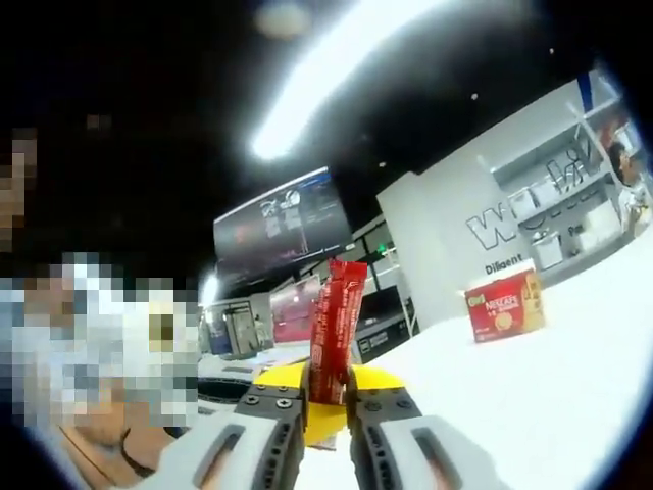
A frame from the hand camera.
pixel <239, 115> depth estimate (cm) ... 142.7
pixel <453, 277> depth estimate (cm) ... 239.7
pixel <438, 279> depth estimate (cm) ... 251.9
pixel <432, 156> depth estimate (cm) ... 247.3
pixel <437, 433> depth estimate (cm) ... 4.5
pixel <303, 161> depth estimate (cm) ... 225.4
